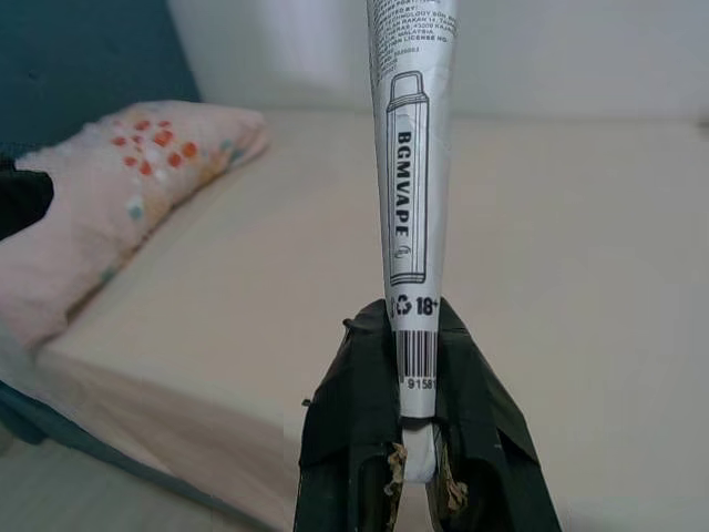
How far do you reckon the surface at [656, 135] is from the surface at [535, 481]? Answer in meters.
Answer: 1.008 meters
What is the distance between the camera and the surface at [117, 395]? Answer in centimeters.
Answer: 59.8 centimeters
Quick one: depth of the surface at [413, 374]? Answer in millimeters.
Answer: 78 millimeters
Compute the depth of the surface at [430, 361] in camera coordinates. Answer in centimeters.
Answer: 7.9 centimeters
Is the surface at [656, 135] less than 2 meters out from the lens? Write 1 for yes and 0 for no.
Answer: 1
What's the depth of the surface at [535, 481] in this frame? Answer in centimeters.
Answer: 6.4 centimeters
